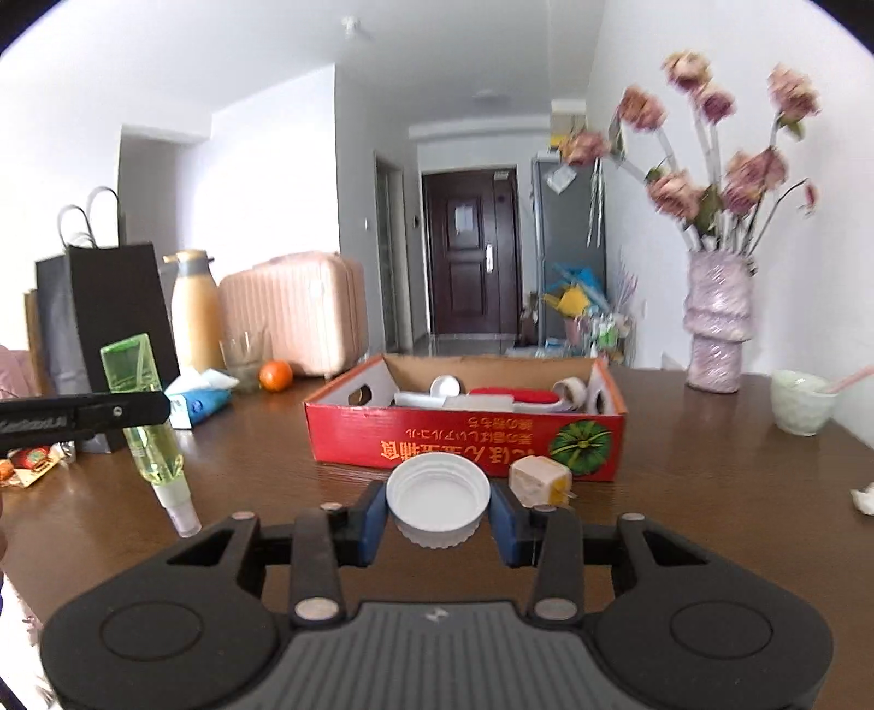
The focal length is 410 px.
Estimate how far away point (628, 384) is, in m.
0.647
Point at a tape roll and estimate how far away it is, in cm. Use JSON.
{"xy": [571, 388], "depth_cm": 52.4}
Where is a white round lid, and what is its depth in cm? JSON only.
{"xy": [437, 500], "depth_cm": 12.6}
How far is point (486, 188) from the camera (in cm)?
449.6
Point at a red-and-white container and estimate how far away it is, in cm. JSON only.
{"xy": [502, 396], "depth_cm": 48.7}
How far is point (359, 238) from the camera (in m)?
3.182
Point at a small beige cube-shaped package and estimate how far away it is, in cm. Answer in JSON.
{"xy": [541, 481], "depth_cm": 30.8}
